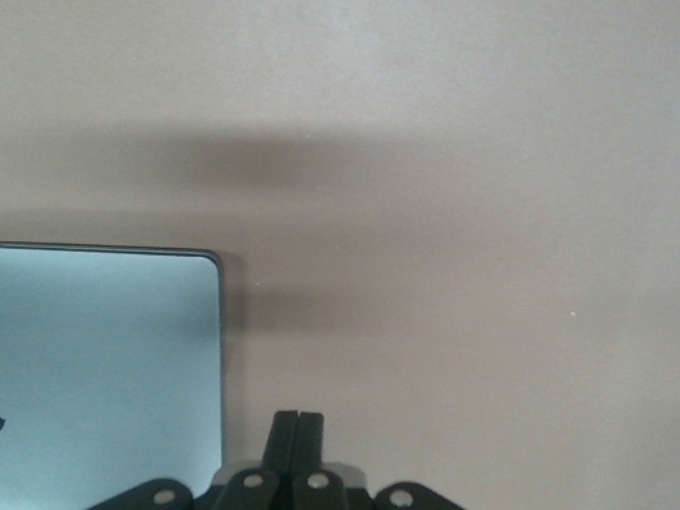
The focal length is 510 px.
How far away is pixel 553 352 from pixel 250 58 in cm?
26.4

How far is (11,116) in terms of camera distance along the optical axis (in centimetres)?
27.5

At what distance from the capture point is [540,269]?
0.32m

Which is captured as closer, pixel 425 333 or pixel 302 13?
pixel 302 13

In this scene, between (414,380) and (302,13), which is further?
(414,380)

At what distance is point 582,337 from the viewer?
0.34 m

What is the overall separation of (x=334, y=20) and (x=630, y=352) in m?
0.28

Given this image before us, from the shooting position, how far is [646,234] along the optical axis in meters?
0.32

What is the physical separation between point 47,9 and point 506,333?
1.064 feet

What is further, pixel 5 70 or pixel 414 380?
pixel 414 380

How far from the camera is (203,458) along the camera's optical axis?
337 mm

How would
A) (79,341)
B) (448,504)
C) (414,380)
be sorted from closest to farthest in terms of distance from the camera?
(448,504), (79,341), (414,380)

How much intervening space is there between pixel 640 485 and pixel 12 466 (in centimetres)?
44.7

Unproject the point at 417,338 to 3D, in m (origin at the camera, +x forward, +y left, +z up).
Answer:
(0.329, -0.050, -0.055)

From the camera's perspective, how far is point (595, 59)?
0.28 metres

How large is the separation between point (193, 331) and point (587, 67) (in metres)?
0.28

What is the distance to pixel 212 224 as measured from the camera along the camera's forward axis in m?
0.30

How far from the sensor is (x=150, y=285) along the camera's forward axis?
0.973 ft

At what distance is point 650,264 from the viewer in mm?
324

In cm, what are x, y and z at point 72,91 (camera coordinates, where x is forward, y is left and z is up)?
(27.3, 14.5, 8.9)

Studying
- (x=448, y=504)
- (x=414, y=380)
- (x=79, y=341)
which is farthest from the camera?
(x=414, y=380)

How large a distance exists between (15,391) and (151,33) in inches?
9.20

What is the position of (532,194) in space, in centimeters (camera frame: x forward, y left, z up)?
(30.5, -11.6, 3.6)
